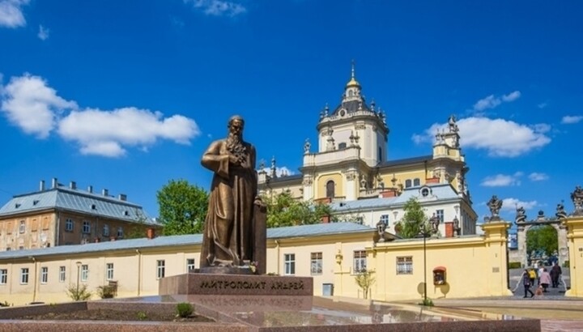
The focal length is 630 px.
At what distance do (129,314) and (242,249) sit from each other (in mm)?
3126

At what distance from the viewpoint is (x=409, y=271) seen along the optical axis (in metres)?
34.2

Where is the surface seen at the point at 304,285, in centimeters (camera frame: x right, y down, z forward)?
(24, 213, 1129)

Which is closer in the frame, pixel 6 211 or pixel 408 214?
pixel 408 214

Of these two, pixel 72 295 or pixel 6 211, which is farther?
pixel 6 211

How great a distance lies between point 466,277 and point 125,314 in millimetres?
26032

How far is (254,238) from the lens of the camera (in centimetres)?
1170

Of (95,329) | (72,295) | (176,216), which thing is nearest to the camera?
(95,329)

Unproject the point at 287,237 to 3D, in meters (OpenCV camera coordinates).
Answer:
(-0.22, 4.40, 38.81)

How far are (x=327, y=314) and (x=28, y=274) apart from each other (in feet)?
147

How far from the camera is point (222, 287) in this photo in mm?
10500

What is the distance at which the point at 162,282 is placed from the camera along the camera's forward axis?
12.0m

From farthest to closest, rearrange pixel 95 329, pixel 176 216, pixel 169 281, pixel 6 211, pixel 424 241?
pixel 6 211 > pixel 176 216 > pixel 424 241 > pixel 169 281 > pixel 95 329

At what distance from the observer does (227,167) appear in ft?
38.1

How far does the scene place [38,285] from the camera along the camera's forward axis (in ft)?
155

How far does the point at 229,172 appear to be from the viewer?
38.3 feet

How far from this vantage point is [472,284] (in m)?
31.8

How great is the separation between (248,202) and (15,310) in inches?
174

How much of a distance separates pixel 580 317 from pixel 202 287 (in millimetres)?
12687

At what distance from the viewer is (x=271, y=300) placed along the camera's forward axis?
1067cm

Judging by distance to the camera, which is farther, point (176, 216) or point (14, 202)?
point (14, 202)

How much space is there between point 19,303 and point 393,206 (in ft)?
127

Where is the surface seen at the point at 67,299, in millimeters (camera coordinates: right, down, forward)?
(-15883, 9449, 44812)
